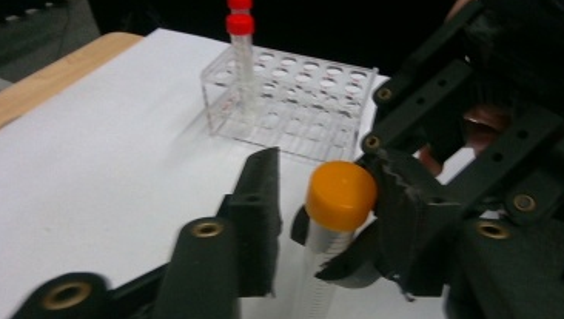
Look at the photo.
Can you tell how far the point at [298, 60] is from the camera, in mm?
Estimated at 329 mm.
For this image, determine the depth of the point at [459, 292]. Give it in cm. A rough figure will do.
About 7 cm.
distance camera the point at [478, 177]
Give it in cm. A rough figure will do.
It's about 10 cm away.
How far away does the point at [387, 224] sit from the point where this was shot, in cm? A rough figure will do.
It's roughly 10 cm from the lens.
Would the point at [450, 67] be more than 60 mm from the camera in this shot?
Yes.
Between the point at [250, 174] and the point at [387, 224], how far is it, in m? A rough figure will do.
Just about 0.04 m.
